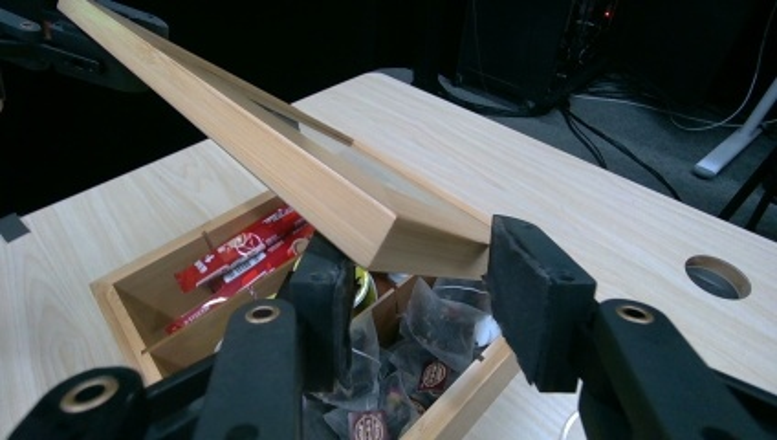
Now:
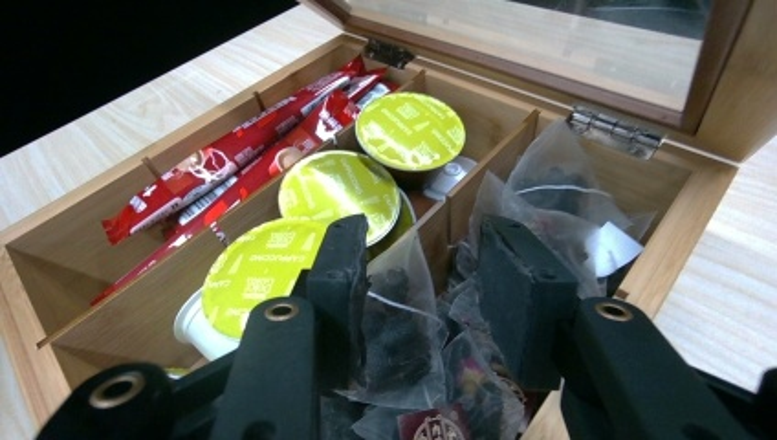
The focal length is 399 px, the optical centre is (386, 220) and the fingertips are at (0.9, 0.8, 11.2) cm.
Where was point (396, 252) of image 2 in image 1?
[361, 317]
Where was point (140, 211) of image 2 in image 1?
[202, 272]
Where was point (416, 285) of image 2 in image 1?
[370, 339]
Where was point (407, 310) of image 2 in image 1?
[362, 355]
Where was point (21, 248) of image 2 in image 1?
[119, 286]
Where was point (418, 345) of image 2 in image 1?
[367, 375]
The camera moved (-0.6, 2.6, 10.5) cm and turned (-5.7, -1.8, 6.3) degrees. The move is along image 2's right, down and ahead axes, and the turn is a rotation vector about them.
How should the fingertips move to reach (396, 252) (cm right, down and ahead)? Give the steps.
In image 1: (361, 317)
Lens distortion: small, but the parallax is too slight for a reliable depth
Estimated depth: about 13.4 cm
Right of the camera = (x - centre x) * depth / focal length = (396 - 386) * 13.4 / 399 = 0.3 cm
Down from the camera = (y - centre y) * depth / focal length = (252 - 220) * 13.4 / 399 = 1.1 cm
Offset = (right, down, depth) - fingertips = (0.3, 1.1, 13.4) - (0.9, 0.8, 11.2) = (-0.6, 0.3, 2.2) cm
Between the fingers? no
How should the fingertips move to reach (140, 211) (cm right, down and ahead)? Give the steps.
In image 1: (202, 272)
Lens distortion: small
Without the rotation = (202, 272) rotated by (5.7, 1.8, -6.3) degrees = (223, 250)
Disparity in x = 223 - 140 = 83 px
Pixels from centre = 223 - 386 = -163 px
Depth = (focal length * move right - pixels from centre * move ahead) / disparity = (399 * (-0.6) - (-163) * 10.5) / 83 = (-239.4 - (-1711.5)) / 83 = 1472.1 / 83 = 17.7 cm
Right of the camera = (x - centre x) * depth / focal length = (140 - 386) * 17.7 / 399 = -10.9 cm
Down from the camera = (y - centre y) * depth / focal length = (211 - 220) * 17.7 / 399 = -0.4 cm
Offset = (right, down, depth) - fingertips = (-10.9, -0.4, 17.7) - (0.9, 0.8, 11.2) = (-11.8, -1.2, 6.5) cm
Between the fingers? no
